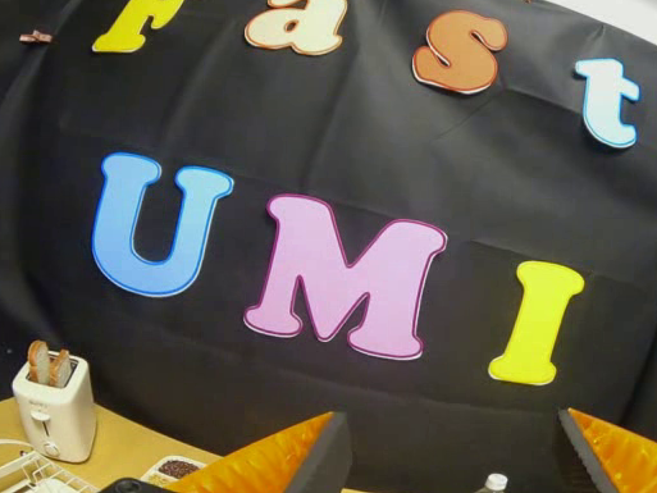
Q1. Depth of the spot at pixel (190, 51) from the viewer?
A1. Approx. 86.3 cm.

Q2. i need the depth for the spot at pixel (567, 122)
A2. Approx. 79.2 cm.

Q3. If you measured straight from the spot at pixel (479, 218) to the spot at pixel (351, 185) with a ruler, what would you get?
A3. Approx. 26.8 cm.

Q4. how far away is the spot at pixel (351, 185) from the camera in this shot
A4. Approx. 82.1 cm.

